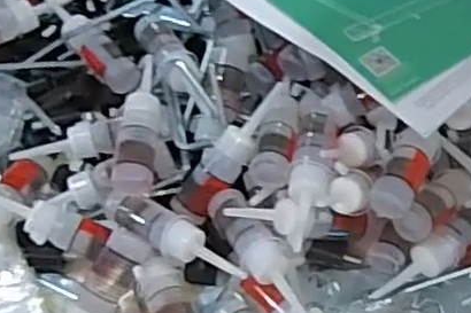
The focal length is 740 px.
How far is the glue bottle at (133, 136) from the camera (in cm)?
50.1
